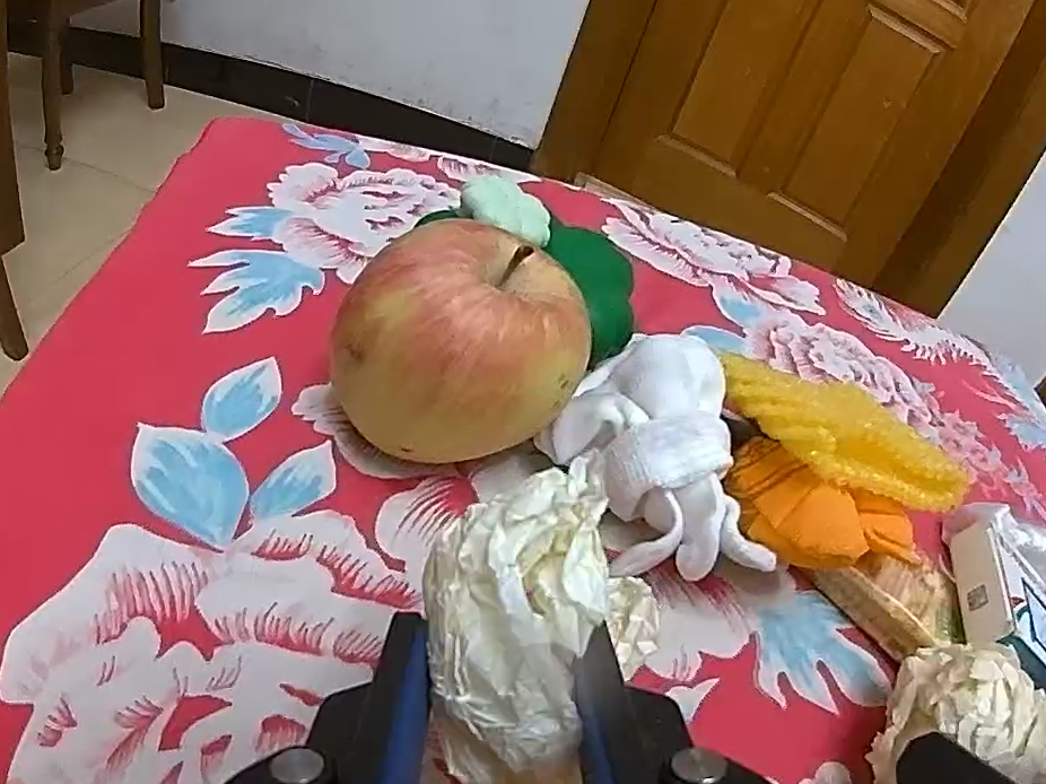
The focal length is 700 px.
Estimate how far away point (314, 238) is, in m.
0.279
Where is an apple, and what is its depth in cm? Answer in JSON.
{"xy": [462, 333], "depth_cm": 16.7}
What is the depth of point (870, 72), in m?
1.252
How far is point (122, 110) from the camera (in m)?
1.430
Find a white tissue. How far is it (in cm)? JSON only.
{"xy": [519, 589], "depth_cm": 10.0}
